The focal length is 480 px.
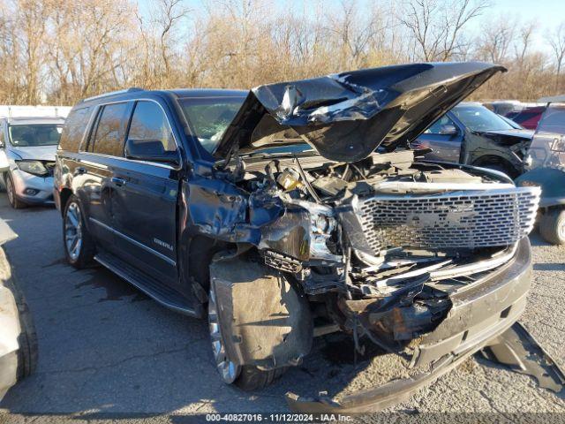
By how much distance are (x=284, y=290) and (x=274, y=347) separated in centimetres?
33

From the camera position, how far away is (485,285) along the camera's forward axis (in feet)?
9.19

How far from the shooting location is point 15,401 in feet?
10.3

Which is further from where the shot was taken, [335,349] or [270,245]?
[335,349]

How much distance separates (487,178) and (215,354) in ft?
7.68

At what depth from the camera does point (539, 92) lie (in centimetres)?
4094

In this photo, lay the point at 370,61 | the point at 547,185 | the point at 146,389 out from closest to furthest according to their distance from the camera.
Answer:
the point at 146,389 → the point at 547,185 → the point at 370,61

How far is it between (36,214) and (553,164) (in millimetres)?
8801

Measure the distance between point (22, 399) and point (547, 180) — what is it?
242 inches

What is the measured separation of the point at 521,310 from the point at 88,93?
27.3 meters

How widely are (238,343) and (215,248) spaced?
698 mm

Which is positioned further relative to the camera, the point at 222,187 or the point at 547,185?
the point at 547,185

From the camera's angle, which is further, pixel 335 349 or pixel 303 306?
pixel 335 349

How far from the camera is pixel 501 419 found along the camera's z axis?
2.81 m

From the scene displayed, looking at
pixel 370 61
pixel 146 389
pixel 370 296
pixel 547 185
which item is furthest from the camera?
pixel 370 61

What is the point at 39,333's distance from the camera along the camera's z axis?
160 inches

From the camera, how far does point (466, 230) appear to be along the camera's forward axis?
3027 millimetres

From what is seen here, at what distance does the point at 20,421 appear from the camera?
290 cm

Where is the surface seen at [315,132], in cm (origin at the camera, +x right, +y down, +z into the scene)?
(20, -49, 292)

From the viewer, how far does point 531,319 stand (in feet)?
13.3

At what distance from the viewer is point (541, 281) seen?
4941 millimetres

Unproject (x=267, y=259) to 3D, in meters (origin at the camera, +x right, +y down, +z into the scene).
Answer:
(-0.09, 0.26, 2.69)

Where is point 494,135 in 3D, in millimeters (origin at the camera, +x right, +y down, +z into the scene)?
(3769, -1355, 8508)
